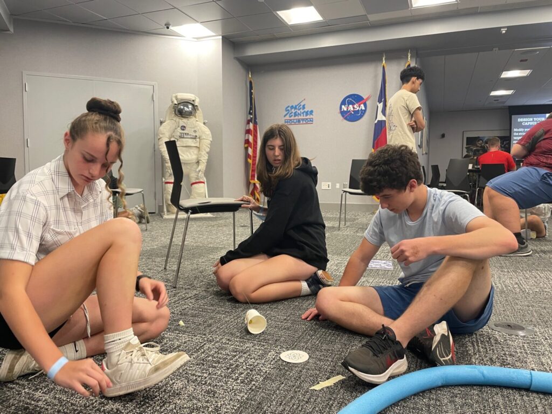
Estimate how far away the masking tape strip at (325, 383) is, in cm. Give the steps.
Endpoints: (310, 389), (344, 376)
Real span ≈ 10.2 cm
Apparent span = √((344 − 310)² + (389 − 376)²) = 36 px
Focal length ≈ 400 px
Depth = focal length × real span / apparent span = 400 × 10.2 / 36 = 113.3 cm
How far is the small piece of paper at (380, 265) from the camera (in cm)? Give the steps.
Endpoints: (368, 266), (393, 267)
Real span ≈ 17.1 cm
Apparent span = √((393 − 368)² + (267 − 266)²) = 25 px
Depth = focal length × real span / apparent span = 400 × 17.1 / 25 = 273.6 cm
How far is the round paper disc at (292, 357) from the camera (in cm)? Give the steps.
Endpoints: (279, 356), (309, 356)
Real span ≈ 9.6 cm
Apparent span = 309 − 279 = 30 px
Depth = focal length × real span / apparent span = 400 × 9.6 / 30 = 128.0 cm
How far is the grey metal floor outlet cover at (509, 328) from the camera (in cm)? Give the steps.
Endpoints: (488, 324), (534, 332)
Real span ≈ 17.7 cm
Apparent span = √((534 − 488)² + (332 − 324)²) = 47 px
Depth = focal length × real span / apparent span = 400 × 17.7 / 47 = 150.6 cm
